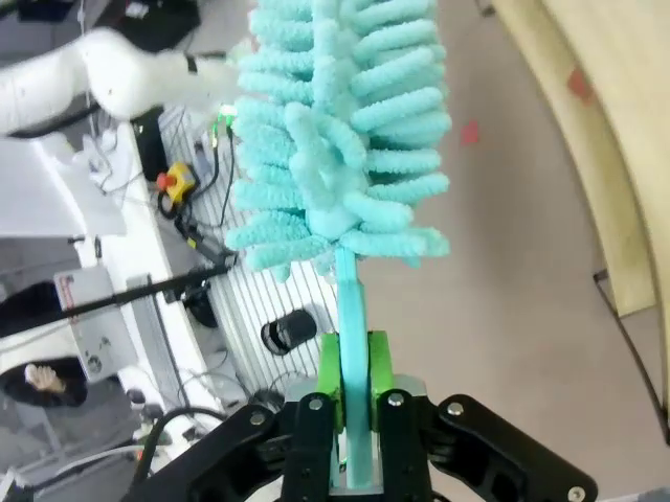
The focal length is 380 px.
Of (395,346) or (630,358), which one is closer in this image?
(630,358)

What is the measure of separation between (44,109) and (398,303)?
659mm

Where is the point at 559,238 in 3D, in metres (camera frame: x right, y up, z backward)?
(0.294, 0.027, -0.434)

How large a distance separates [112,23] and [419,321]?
206.7 centimetres

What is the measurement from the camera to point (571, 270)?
43.2cm

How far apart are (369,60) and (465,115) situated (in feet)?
1.353

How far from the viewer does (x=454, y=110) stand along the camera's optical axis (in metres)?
0.473

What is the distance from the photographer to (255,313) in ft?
2.995

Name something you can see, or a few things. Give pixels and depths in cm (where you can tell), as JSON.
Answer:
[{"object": "handle", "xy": [353, 315], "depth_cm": 12.5}, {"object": "shelf board", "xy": [621, 135]}]

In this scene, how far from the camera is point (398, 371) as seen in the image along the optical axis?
0.592 m

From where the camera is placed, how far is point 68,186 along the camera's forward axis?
747mm

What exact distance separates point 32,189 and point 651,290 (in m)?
1.110

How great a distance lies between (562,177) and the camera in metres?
0.418

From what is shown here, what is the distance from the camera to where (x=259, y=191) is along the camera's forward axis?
0.412 feet

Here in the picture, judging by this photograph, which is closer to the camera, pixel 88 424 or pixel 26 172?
pixel 26 172

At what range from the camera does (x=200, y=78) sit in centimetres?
65.7

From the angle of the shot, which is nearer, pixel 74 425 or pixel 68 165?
pixel 68 165

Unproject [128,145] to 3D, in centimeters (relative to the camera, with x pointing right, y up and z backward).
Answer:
(-58.4, 32.0, -91.8)
